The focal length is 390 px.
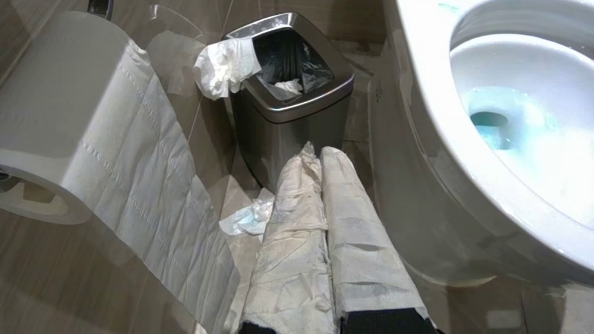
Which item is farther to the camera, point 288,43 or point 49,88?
point 288,43

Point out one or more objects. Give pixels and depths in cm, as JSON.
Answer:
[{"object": "toilet paper roll", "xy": [78, 114], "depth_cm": 19.6}, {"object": "bowl", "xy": [422, 54], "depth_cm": 50.6}]

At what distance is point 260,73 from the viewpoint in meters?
0.770

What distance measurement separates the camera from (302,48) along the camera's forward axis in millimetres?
733

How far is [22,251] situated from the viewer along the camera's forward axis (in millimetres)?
272

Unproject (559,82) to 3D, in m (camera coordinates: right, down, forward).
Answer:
(0.412, -0.131, 0.631)

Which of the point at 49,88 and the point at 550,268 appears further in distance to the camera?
the point at 550,268

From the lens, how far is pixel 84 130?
0.641ft

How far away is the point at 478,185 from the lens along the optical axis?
398mm

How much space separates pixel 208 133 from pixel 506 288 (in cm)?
63.8

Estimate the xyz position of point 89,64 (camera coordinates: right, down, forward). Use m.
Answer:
(-0.111, -0.055, 0.206)

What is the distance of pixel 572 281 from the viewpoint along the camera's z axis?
36.9cm

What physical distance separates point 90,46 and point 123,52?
0.018 metres

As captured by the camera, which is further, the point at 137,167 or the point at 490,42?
the point at 490,42

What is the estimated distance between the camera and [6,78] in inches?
9.65

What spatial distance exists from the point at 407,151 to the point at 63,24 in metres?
0.427

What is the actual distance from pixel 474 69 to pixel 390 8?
177 millimetres

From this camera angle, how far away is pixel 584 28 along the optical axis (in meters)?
0.590
